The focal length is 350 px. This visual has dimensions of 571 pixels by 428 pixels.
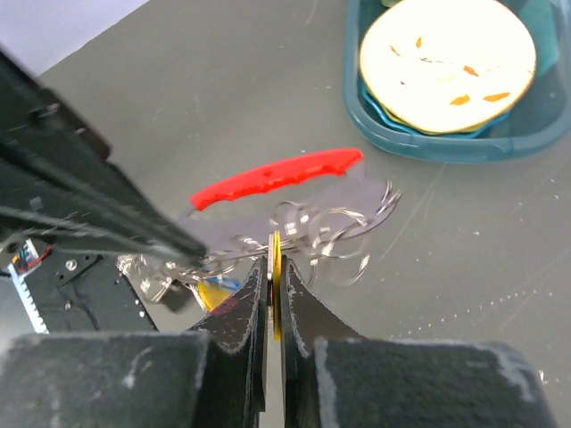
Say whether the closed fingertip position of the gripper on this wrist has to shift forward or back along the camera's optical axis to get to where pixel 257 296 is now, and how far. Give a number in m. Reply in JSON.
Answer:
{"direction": "back", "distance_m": 0.050}

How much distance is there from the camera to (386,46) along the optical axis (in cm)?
45.6

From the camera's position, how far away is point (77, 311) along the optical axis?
0.440 metres

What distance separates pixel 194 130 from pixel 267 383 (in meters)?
0.478

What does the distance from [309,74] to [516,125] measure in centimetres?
28.0

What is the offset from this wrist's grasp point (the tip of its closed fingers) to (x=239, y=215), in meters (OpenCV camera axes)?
(-0.056, -0.022, 0.308)

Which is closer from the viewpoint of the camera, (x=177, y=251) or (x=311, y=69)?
(x=177, y=251)

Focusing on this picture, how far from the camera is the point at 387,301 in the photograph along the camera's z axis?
40.3 cm

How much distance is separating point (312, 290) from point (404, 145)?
19.4cm

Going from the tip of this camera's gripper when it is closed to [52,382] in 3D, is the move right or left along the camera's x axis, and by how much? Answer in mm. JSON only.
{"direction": "left", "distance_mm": 17}

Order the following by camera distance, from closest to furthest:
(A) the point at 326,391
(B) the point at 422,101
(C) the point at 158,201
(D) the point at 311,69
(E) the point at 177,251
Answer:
(A) the point at 326,391, (E) the point at 177,251, (B) the point at 422,101, (C) the point at 158,201, (D) the point at 311,69

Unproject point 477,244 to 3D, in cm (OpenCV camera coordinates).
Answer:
(22.7, 3.3, 40.9)

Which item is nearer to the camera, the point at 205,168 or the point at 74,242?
the point at 74,242

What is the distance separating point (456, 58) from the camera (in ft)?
1.452

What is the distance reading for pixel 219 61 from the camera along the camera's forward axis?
537 mm

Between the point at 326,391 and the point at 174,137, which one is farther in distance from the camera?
the point at 174,137

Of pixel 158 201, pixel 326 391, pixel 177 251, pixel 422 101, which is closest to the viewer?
pixel 326 391

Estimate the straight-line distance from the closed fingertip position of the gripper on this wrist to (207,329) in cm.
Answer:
7.4

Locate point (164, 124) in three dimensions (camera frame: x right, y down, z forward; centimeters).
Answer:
(-17.9, -13.7, 51.5)

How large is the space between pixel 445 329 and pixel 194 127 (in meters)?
0.419

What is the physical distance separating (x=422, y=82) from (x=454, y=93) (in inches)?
1.62

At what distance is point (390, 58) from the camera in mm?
454

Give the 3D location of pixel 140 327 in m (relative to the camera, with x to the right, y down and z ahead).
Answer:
(-0.179, 0.137, 0.428)

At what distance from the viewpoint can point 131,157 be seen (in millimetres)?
506

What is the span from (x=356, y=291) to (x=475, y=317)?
5.23 inches

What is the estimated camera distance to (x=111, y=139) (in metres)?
0.519

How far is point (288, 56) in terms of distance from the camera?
1.718 ft
